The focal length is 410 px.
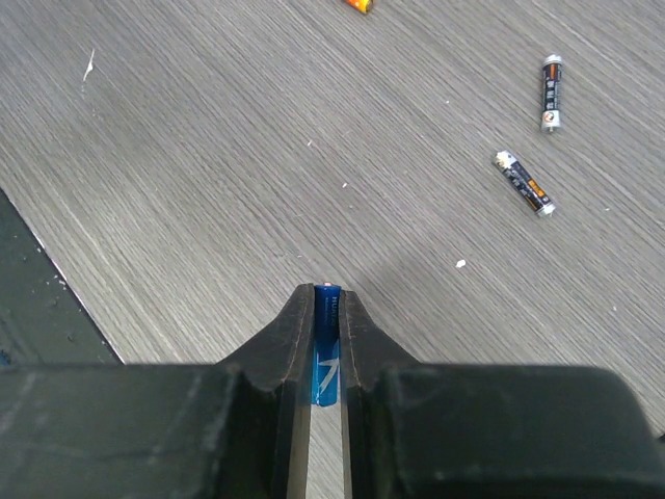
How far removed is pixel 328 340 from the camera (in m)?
0.139

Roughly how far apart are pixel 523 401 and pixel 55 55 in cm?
35.9

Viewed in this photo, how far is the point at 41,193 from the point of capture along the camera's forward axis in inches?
10.60

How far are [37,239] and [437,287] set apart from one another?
0.257m

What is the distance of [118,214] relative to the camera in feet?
0.850

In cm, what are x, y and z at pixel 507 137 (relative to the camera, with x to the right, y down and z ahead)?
(9.9, -6.4, 23.1)

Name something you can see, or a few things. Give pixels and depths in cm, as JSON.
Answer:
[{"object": "blue battery", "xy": [327, 348], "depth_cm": 14.0}]

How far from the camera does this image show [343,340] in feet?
0.318

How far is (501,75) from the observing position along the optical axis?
0.776 ft

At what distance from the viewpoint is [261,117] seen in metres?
0.254

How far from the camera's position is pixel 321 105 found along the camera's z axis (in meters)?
0.250

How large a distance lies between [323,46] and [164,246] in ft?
0.526

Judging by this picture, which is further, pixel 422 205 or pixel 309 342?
pixel 422 205

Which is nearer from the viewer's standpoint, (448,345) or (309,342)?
(309,342)

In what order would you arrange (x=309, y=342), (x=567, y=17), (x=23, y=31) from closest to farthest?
1. (x=309, y=342)
2. (x=567, y=17)
3. (x=23, y=31)

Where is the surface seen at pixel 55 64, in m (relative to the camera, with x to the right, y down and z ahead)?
(-0.195, -0.129, 0.282)

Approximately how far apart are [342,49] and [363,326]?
20.7cm

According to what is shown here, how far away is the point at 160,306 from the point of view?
247mm
